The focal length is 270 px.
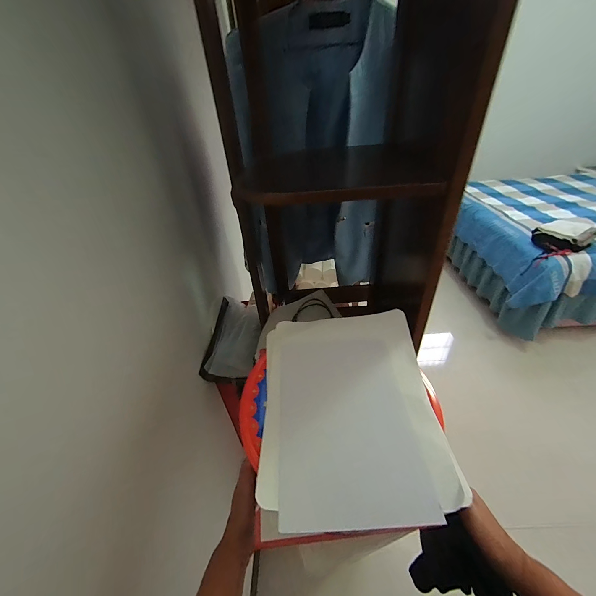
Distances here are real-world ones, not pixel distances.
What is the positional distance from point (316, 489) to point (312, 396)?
0.100 meters

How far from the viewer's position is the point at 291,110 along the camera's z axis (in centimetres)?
56.2

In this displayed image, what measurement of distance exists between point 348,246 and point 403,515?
1.918 ft

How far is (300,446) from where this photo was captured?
0.305m

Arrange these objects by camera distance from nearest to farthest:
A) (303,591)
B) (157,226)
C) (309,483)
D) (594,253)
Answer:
(309,483) → (157,226) → (303,591) → (594,253)

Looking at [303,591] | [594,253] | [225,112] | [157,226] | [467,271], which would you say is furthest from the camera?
[467,271]

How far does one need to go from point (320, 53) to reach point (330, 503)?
0.738 metres

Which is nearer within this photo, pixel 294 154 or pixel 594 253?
pixel 294 154

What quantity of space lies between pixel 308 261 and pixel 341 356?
0.466m

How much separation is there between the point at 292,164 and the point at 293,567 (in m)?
1.278

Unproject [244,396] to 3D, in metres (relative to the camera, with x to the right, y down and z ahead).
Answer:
(-0.070, 0.129, 0.355)

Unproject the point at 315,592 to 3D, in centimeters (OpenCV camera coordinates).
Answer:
(5.8, 97.3, 89.5)

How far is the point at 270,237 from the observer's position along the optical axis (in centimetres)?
69.7

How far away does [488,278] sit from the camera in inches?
75.75

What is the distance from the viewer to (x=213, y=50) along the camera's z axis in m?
0.336

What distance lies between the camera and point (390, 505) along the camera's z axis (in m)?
0.262

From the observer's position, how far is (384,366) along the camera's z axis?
363 millimetres

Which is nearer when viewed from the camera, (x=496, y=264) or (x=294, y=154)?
(x=294, y=154)

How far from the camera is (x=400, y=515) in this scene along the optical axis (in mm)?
254

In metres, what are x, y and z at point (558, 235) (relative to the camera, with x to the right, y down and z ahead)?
(1.491, -0.359, 1.545)

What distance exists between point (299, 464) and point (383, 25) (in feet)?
2.370

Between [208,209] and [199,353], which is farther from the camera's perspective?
[208,209]

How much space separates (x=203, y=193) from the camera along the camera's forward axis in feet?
2.272
